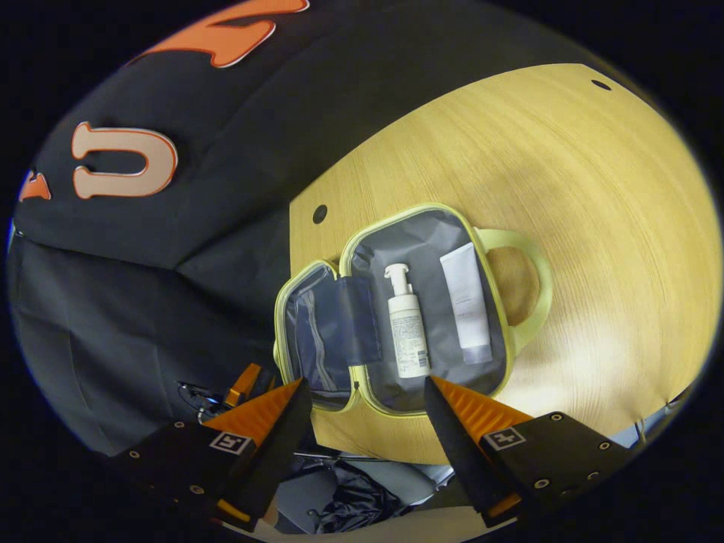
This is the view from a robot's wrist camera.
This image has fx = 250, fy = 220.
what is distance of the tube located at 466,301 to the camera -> about 273 millimeters
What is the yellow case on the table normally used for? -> It is normally used for storing and carrying toiletries or cosmetics.
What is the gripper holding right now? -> Nothing, its jaws are open and empty.
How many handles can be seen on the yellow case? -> There is one handle on the yellow case.
